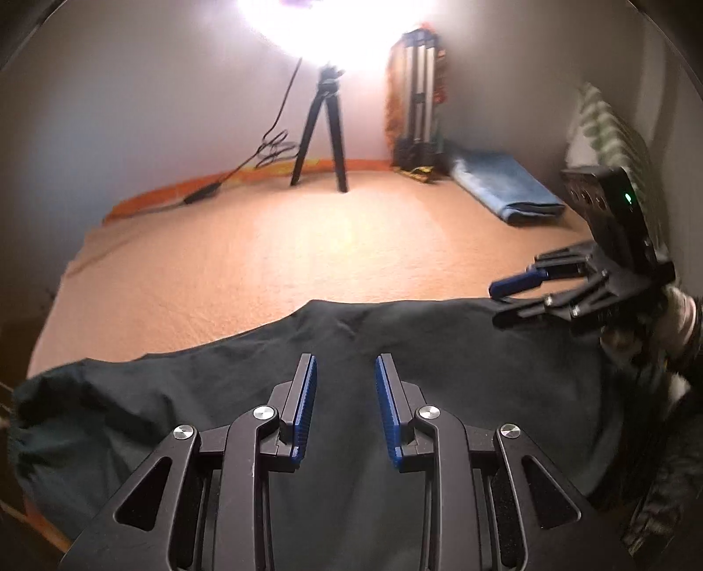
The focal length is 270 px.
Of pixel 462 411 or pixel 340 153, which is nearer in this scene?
pixel 462 411

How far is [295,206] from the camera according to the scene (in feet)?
1.23

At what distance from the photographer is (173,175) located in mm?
427

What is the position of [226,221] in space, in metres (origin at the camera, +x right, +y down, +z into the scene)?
(-0.169, -0.102, 0.342)

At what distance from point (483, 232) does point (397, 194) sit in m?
0.15

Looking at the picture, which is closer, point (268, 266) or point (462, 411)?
point (462, 411)

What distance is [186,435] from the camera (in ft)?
0.20

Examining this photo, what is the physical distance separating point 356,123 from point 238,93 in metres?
0.23

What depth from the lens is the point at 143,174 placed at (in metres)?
0.40

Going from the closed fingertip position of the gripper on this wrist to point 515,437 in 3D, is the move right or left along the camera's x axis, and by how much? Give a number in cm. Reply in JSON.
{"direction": "right", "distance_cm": 5.0}

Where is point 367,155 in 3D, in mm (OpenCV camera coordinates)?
(42, -280, 497)

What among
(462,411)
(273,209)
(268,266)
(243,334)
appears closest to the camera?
(462,411)

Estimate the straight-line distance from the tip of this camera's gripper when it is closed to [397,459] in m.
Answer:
0.07

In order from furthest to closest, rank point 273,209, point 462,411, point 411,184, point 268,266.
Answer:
1. point 411,184
2. point 273,209
3. point 268,266
4. point 462,411

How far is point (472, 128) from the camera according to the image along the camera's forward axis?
1.659ft

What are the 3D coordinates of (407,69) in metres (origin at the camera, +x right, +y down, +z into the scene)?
(0.109, -0.407, 0.355)

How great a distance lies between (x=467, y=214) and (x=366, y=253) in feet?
0.70

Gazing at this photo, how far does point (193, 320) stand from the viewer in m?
0.23

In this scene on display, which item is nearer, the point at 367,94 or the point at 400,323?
the point at 400,323

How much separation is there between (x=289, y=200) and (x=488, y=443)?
390mm

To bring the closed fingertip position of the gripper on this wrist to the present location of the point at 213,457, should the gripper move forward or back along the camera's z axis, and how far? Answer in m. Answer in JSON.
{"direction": "back", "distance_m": 0.071}

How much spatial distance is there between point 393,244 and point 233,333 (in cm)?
21.1

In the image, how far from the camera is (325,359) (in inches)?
7.78

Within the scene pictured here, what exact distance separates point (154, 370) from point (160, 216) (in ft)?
0.97

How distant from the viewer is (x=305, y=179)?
43.5cm

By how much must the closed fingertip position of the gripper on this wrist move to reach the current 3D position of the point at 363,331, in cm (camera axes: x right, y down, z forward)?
(1.3, -0.5, 8.1)

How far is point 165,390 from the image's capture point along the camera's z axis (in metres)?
0.17
